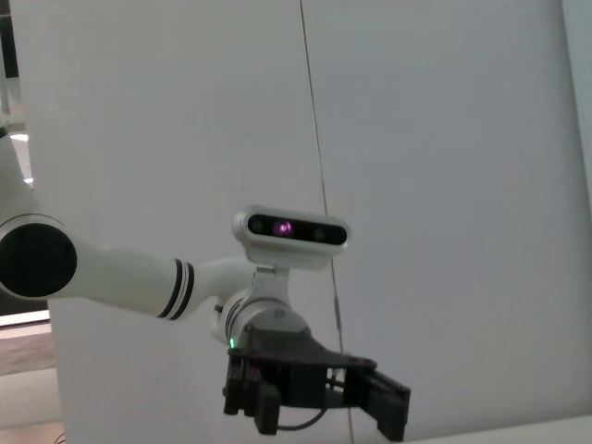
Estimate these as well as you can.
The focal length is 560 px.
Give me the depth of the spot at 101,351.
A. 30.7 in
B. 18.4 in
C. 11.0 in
A. 30.7 in

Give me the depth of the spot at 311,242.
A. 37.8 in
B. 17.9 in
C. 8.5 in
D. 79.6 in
B. 17.9 in

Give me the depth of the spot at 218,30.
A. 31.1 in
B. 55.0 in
A. 31.1 in

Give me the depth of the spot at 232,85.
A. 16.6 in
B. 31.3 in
B. 31.3 in

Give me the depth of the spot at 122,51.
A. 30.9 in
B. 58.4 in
A. 30.9 in

